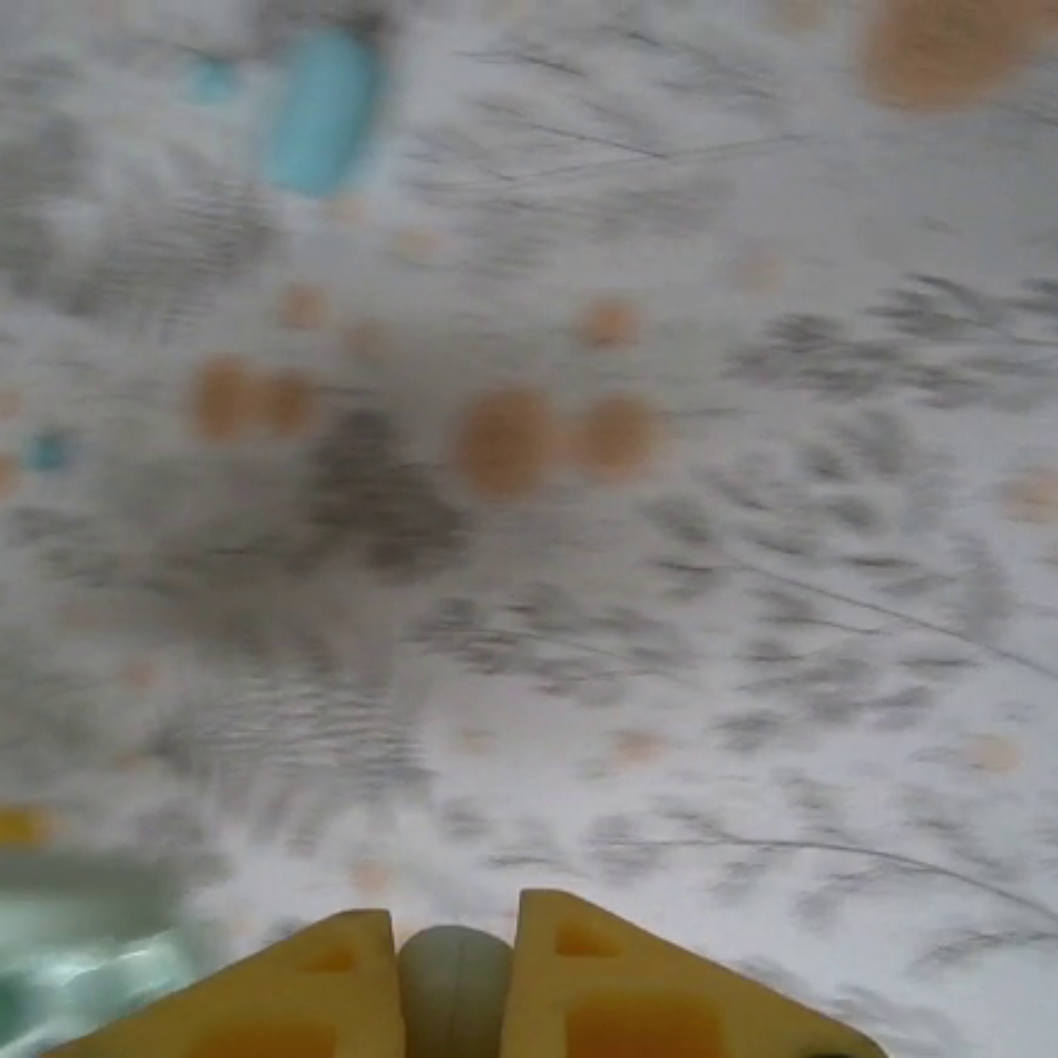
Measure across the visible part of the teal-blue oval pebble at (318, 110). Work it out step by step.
Real span: about 3.6 cm
Opposite edges: (282, 99), (369, 126)
Span in the image = sqrt((369 - 282)^2 + (126 - 99)^2) = 91 px
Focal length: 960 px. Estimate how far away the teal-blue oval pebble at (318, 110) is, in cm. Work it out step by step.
Distance from the camera = focal length * real span / span in the image = 960 * 3.6 / 91 = 38.0 cm
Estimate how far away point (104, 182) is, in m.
0.471
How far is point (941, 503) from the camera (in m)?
0.254
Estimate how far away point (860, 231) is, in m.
0.268
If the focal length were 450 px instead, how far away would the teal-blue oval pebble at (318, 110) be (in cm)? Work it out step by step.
Distance from the camera = focal length * real span / span in the image = 450 * 3.6 / 91 = 17.8 cm
